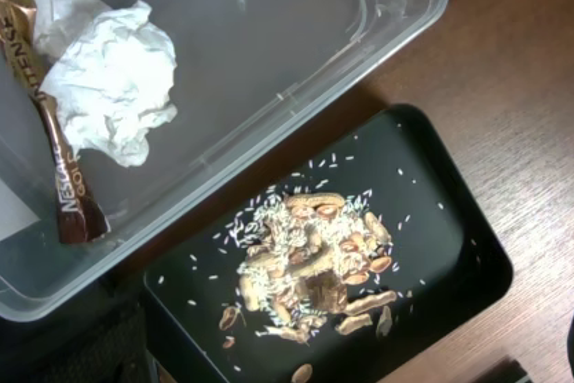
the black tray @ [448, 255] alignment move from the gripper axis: 8.2 cm right and 17.3 cm down
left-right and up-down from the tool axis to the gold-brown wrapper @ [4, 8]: 21.4 cm left and 4.2 cm up
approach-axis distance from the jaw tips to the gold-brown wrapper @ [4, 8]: 20.9 cm
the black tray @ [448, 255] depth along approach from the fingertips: 25.5 cm
